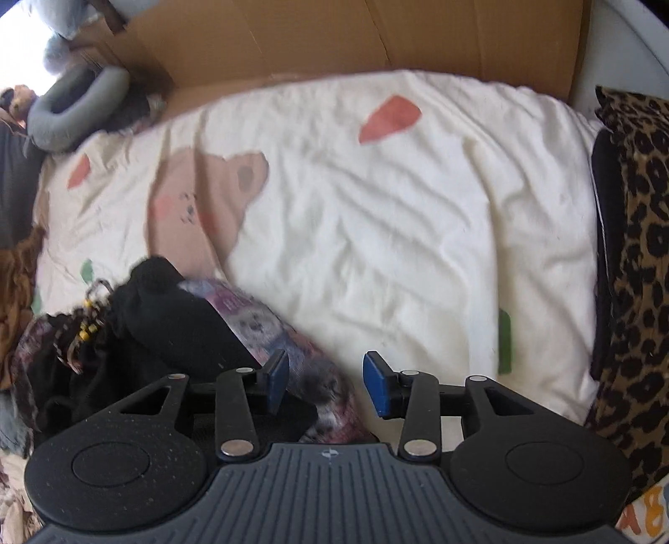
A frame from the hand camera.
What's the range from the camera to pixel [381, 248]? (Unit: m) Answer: It's about 0.24 m away.
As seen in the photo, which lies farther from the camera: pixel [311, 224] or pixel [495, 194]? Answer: I think pixel [311, 224].
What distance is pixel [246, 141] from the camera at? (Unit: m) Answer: I'd say 0.34 m.
